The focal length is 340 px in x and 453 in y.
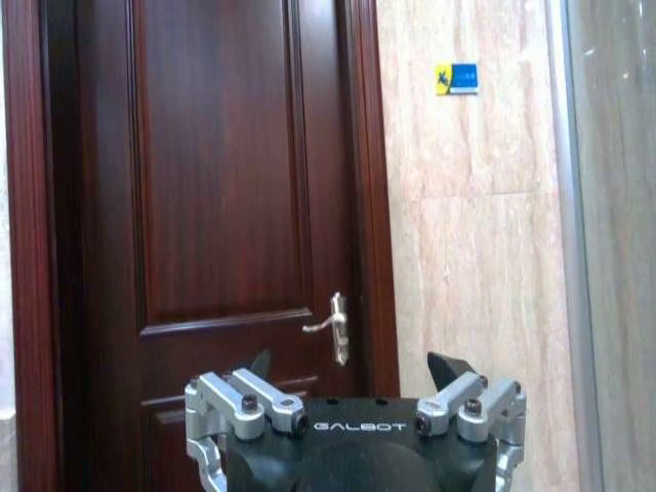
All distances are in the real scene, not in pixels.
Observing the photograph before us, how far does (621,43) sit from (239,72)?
3.301 ft

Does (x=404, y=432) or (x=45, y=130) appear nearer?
(x=404, y=432)

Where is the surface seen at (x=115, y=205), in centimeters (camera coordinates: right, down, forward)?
(-54.0, -7.8, 81.7)

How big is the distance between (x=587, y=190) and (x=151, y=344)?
1152 mm

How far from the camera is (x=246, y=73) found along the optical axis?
0.892 meters

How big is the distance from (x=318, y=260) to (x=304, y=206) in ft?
0.376

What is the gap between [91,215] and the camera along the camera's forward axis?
0.805 m

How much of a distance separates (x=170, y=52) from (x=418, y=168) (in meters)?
0.680

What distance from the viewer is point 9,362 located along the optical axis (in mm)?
684

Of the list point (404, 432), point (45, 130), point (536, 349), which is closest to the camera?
point (404, 432)

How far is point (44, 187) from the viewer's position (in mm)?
701

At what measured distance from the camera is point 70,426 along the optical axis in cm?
71.2

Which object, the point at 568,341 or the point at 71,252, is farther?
the point at 568,341

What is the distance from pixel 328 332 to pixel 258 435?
0.755 meters

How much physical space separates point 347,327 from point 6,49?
0.882m

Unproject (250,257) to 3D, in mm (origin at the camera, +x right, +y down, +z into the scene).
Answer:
(-216, 19, 863)

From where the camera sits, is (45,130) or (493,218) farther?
(493,218)

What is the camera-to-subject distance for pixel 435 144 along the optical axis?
862 millimetres

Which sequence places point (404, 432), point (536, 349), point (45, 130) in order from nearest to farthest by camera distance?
point (404, 432) < point (45, 130) < point (536, 349)

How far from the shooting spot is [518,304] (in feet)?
2.862

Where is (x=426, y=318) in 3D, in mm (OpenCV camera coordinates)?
(231, 131, 830)

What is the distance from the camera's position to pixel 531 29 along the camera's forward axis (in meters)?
0.927

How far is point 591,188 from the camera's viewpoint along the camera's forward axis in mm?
871
